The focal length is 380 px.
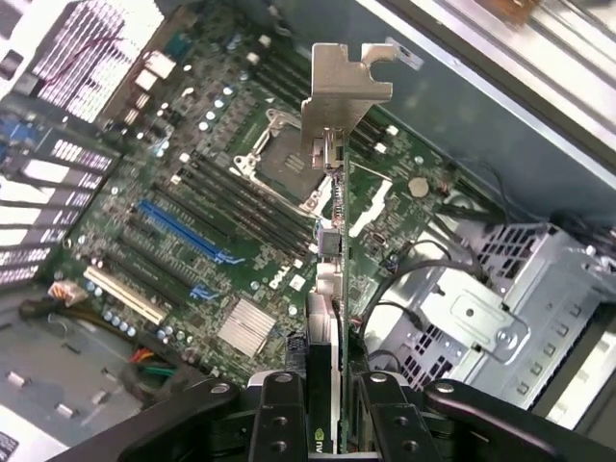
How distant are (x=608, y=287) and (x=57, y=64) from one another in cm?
41.6

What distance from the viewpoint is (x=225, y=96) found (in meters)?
0.368

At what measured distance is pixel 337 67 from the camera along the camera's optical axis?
11.3 cm

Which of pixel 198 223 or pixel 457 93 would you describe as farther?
pixel 198 223

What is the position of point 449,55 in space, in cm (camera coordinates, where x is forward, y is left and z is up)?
(22.7, -8.6, 10.9)

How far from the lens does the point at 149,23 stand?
323 mm

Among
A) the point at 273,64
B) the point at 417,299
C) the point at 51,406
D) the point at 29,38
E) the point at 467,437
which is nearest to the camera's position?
the point at 467,437

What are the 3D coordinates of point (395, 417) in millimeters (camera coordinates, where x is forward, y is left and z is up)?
(84, -20, -41)

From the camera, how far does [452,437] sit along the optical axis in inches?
3.71

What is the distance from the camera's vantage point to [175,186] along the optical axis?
0.369 metres

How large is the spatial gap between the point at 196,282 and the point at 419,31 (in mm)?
284

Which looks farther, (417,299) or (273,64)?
(417,299)

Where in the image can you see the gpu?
(345, 90)

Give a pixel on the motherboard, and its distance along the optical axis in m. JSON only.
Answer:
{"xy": [240, 221], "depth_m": 0.369}

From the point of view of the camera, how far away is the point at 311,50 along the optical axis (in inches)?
14.12

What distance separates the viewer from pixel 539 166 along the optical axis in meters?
0.275

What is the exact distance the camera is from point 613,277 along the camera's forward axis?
0.254m

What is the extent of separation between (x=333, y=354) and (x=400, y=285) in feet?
0.895

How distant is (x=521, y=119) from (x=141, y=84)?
309mm
